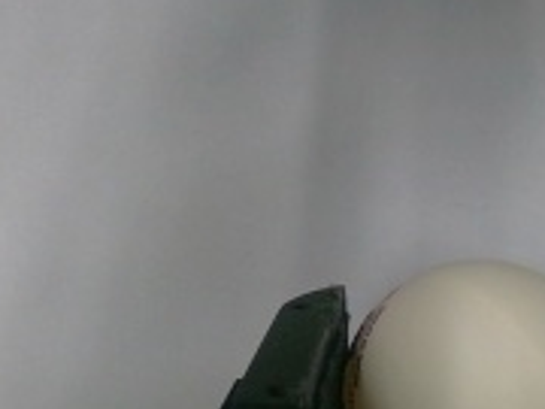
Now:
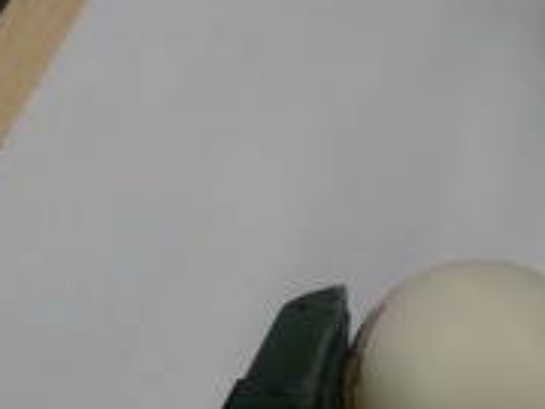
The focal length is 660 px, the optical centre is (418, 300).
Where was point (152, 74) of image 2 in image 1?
out of view
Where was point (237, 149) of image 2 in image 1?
out of view
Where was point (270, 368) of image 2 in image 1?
on the gripper
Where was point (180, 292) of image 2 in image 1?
out of view
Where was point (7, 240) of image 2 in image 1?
out of view
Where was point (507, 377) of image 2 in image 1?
moved
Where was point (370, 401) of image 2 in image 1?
on the gripper
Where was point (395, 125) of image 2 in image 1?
out of view
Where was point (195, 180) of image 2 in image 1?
out of view
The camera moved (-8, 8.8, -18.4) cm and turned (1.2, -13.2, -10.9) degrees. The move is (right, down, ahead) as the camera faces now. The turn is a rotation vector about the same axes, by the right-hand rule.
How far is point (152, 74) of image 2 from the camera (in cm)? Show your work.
Same point in image 1: out of view, so can't triangulate
Estimated depth ≈ 38.7 cm
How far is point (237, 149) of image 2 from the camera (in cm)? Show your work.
Same point in image 1: out of view, so can't triangulate
Estimated depth ≈ 35.1 cm
